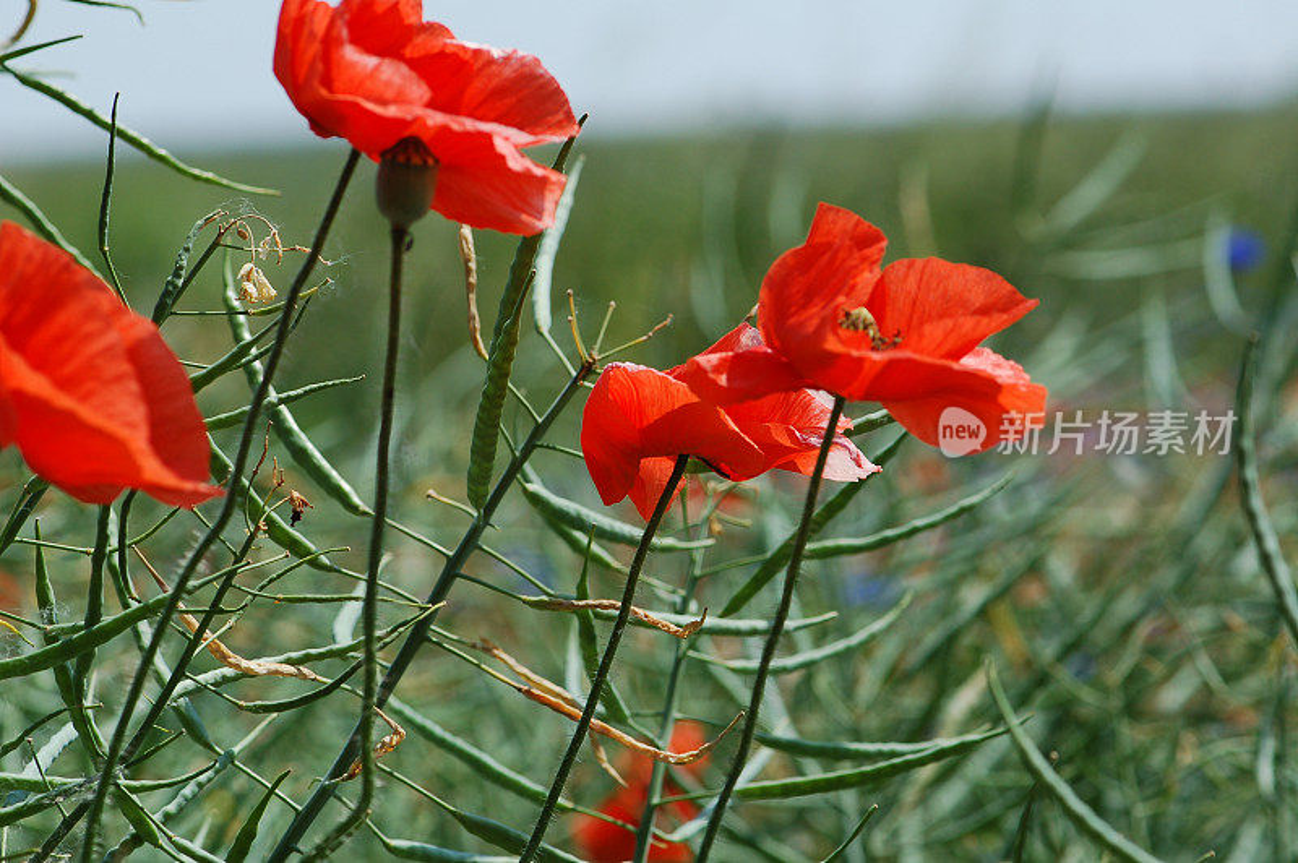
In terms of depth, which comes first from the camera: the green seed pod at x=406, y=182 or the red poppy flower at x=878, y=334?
green seed pod
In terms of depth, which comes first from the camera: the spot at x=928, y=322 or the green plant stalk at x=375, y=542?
green plant stalk at x=375, y=542
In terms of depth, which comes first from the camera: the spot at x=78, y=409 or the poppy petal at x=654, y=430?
spot at x=78, y=409
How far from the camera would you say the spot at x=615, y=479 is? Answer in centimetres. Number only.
43.7
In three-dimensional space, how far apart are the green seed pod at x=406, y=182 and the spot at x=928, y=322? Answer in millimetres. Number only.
118
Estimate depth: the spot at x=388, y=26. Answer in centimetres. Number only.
38.8
